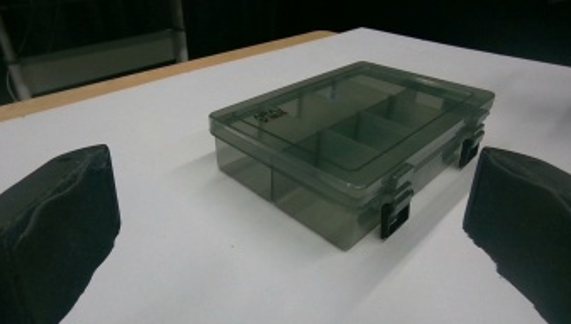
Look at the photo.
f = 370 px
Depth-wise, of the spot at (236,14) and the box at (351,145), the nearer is the box at (351,145).
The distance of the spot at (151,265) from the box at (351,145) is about 0.14m.
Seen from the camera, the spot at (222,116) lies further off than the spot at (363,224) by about 0.05m.
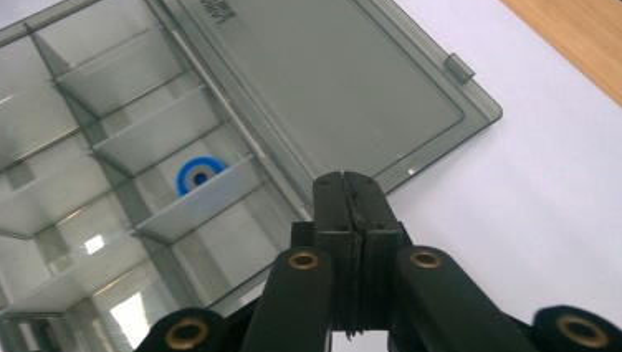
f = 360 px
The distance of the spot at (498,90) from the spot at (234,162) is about 0.17m.
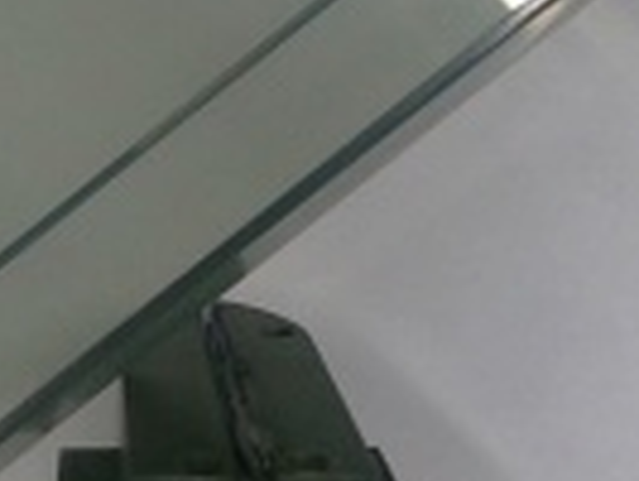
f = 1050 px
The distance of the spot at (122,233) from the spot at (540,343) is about 0.05m.
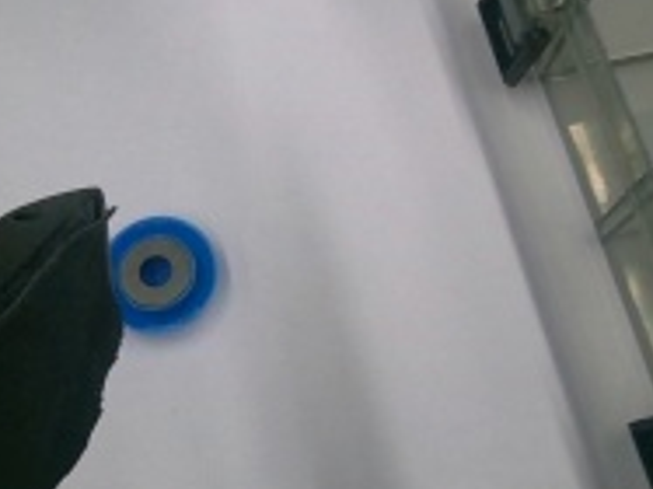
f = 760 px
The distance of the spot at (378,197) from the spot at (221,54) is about 0.06m.
